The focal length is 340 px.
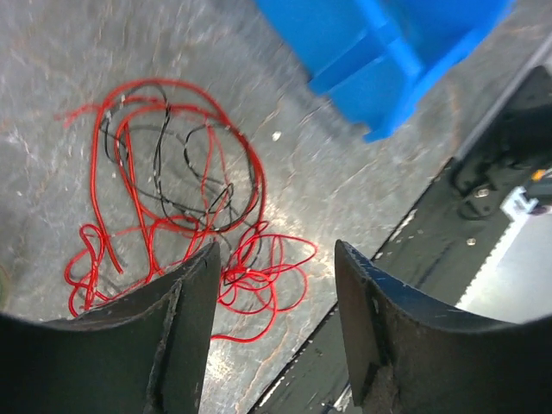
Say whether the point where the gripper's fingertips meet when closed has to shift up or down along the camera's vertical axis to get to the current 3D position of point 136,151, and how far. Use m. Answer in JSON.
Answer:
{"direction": "up", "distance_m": 0.063}

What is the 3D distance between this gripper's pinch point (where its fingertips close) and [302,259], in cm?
16.4

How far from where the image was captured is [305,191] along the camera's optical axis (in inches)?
12.17

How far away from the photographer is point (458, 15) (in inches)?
11.87

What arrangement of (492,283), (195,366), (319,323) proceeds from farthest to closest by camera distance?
(492,283), (319,323), (195,366)

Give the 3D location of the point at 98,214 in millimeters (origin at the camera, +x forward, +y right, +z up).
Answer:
(253, -138, -5)

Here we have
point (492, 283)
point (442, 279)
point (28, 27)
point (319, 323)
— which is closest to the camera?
point (28, 27)

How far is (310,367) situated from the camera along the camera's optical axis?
1.021 ft

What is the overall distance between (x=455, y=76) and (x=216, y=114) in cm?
26.7

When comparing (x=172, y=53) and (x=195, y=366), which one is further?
(x=172, y=53)

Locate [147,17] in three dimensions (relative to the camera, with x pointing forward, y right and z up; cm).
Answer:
(26.3, -10.6, 14.9)

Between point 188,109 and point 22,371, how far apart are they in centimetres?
25.8

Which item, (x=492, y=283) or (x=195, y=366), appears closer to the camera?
(x=195, y=366)

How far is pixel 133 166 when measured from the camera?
0.261 metres

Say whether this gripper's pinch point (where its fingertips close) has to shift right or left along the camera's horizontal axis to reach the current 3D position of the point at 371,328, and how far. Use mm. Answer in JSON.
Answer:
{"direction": "right", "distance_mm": 27}

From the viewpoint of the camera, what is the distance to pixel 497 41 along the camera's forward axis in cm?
38.5

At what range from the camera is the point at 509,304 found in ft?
1.297

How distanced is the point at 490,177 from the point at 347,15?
253 mm

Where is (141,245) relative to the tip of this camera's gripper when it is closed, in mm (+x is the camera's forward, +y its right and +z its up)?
(115, -108, -10)

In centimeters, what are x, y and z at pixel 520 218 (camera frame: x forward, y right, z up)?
(39.8, 28.5, -1.3)

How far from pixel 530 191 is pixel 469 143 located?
111 millimetres

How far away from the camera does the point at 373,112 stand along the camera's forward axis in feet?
0.899

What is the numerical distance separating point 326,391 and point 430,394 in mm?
291

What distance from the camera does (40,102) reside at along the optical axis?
24.1 centimetres

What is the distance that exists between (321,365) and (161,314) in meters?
0.275

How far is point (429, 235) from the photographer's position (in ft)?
1.160

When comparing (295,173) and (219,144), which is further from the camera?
(295,173)
